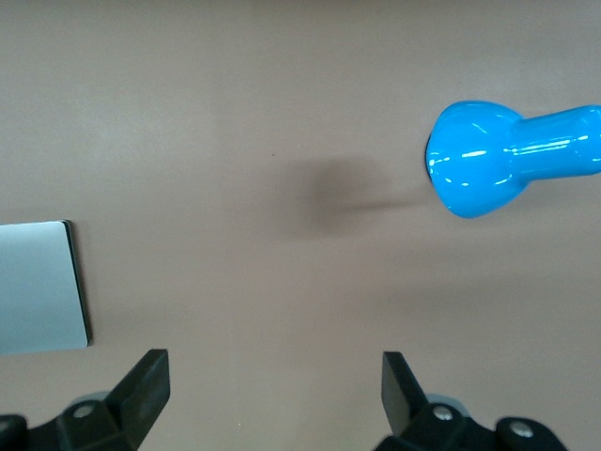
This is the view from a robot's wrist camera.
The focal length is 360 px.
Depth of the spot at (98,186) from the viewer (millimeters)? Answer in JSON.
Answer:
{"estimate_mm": 565}
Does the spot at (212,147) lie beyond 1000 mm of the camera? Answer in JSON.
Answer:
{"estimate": false}
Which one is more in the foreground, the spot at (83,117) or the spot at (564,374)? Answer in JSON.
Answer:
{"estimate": "spot at (83,117)"}
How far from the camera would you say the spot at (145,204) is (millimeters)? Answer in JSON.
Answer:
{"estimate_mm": 572}
